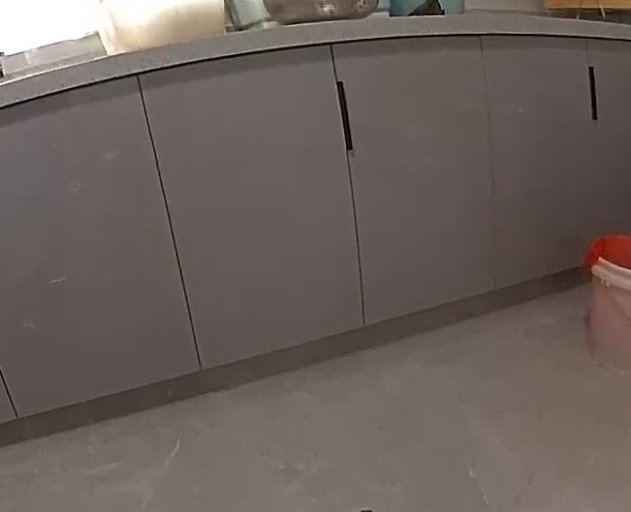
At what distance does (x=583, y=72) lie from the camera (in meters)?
1.509

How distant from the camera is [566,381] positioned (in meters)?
1.286

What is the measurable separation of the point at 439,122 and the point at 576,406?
689mm

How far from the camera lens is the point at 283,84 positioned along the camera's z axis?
1197mm

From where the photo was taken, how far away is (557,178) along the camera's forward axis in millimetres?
1563

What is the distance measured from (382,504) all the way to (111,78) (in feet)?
3.011

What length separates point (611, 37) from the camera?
151.4 centimetres

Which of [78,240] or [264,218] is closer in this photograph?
[78,240]

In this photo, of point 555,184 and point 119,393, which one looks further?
point 555,184

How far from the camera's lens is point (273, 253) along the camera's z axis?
1290 millimetres

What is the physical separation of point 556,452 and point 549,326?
519 millimetres

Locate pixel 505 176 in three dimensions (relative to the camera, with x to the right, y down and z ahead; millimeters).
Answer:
(495, -214, 1486)

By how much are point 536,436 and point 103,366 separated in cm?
92.3

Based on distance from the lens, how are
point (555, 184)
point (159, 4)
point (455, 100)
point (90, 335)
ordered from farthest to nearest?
1. point (555, 184)
2. point (455, 100)
3. point (90, 335)
4. point (159, 4)

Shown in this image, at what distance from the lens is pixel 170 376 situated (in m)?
1.277

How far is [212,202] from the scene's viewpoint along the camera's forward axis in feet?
3.955

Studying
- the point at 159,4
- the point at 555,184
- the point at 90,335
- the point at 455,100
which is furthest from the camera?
the point at 555,184

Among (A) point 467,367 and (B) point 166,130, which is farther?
(A) point 467,367

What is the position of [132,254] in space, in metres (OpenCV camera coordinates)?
(-0.365, -0.007, 1.165)

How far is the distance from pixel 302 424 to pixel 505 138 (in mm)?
861

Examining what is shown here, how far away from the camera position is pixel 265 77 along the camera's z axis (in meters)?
1.178

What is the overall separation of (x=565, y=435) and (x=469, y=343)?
406 millimetres

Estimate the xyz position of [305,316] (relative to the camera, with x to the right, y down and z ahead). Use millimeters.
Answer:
(-22, 138, 1367)
